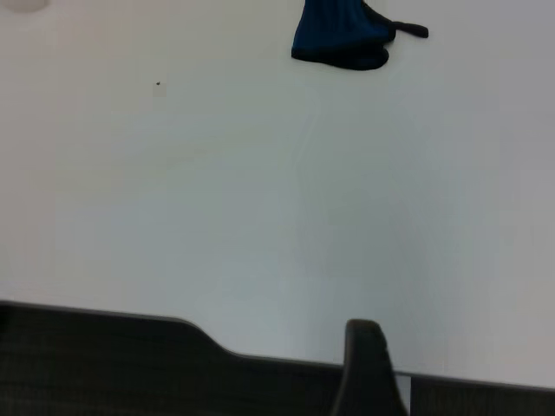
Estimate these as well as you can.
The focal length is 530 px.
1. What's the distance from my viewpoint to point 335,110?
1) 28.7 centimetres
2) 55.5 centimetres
2)
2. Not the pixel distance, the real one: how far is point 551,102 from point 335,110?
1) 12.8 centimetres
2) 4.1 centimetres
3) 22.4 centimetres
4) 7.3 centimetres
3)
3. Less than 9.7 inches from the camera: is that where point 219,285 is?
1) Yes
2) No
2)
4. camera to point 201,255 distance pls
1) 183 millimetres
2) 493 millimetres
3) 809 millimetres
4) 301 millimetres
2)
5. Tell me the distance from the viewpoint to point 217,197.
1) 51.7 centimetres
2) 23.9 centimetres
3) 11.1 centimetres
1)
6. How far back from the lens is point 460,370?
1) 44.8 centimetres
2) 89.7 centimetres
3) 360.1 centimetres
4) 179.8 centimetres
1)
